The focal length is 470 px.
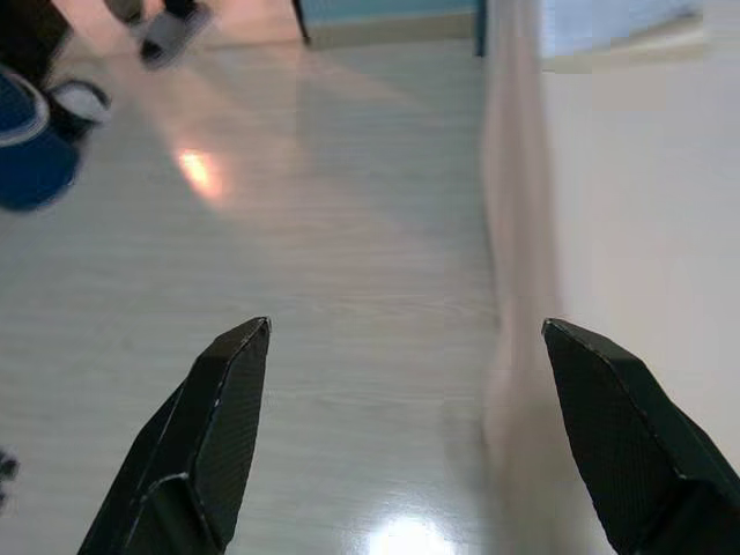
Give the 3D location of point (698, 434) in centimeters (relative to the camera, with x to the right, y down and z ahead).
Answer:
(4.9, 2.5, 6.9)

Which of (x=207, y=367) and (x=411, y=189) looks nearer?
(x=207, y=367)

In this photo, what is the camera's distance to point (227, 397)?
0.08 metres

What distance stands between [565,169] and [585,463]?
31.3 cm

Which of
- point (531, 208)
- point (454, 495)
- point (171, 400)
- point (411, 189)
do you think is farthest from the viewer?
point (411, 189)

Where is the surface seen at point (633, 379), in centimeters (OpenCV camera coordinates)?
(4.4, 1.9, 7.8)

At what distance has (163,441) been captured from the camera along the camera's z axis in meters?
0.07

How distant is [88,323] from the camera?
887mm

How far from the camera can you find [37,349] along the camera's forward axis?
0.88 m

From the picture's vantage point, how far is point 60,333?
884mm

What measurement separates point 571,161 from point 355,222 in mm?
555

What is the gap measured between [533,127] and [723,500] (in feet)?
1.31

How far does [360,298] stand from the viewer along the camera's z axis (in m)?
0.82

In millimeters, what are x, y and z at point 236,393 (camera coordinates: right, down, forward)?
(-23, 21, 81)

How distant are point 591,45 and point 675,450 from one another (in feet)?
1.45

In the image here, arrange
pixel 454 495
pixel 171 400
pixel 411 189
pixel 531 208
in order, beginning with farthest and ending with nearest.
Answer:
pixel 411 189 > pixel 454 495 > pixel 531 208 > pixel 171 400

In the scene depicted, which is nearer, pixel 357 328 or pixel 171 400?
pixel 171 400

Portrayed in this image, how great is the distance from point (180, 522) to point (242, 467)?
0.02 metres

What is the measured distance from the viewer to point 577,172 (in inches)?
13.95

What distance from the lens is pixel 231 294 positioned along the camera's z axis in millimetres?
862

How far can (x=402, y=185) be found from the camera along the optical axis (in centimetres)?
90.7

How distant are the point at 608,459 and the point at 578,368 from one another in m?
0.02

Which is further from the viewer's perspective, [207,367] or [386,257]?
[386,257]
